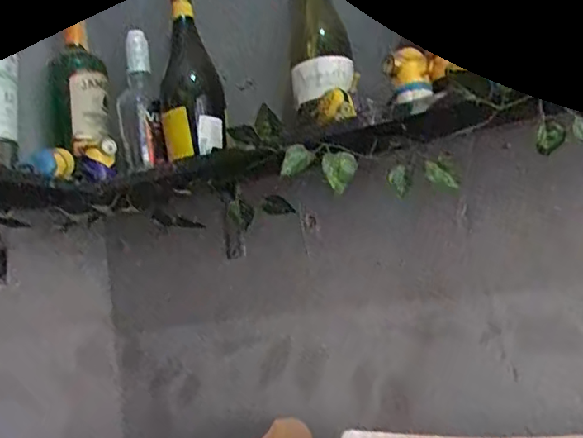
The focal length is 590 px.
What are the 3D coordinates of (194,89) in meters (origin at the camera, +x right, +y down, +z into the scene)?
(-0.136, -0.182, 0.836)

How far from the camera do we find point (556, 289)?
702 millimetres

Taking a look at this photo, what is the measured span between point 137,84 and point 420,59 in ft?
1.392

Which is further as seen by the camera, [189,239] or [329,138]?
[189,239]

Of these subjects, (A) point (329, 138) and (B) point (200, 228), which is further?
(B) point (200, 228)

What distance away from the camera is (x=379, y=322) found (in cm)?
78.7

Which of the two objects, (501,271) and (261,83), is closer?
(501,271)

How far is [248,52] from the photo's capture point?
2.860ft

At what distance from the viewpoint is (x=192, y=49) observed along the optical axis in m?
0.851

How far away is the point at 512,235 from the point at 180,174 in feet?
1.425

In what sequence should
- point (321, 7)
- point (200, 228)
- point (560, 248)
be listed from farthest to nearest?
point (200, 228)
point (321, 7)
point (560, 248)

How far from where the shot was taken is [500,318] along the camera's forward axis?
0.723 meters

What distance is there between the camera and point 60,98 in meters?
0.921

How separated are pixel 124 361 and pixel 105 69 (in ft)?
1.585

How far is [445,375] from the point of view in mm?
740

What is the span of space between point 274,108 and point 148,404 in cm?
56.1

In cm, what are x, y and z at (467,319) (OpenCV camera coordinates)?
(21.8, 12.4, 73.4)

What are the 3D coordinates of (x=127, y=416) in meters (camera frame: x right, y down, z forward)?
(-0.287, 0.345, 1.039)

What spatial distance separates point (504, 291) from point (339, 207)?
227mm

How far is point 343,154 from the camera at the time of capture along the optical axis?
0.631 metres

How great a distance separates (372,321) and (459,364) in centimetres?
12.3

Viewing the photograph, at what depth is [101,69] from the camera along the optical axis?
958 millimetres

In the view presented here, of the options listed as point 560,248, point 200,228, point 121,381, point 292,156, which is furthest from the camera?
point 121,381
